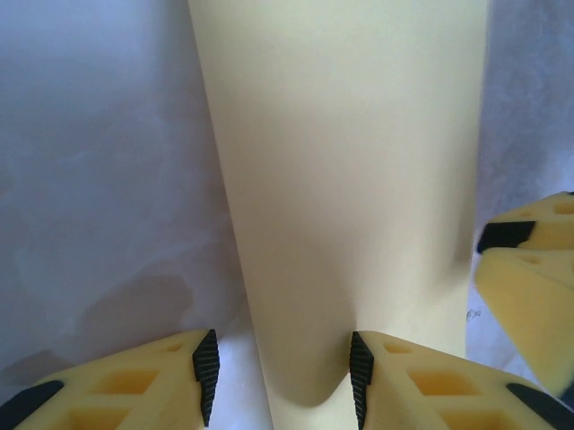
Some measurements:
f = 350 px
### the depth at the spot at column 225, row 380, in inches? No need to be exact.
4

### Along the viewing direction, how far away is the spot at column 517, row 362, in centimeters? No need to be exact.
22

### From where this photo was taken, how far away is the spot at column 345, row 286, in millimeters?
116

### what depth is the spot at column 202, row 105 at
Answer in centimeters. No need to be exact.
8

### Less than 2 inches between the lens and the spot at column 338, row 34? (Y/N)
N

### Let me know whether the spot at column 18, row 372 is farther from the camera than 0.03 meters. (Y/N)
Y

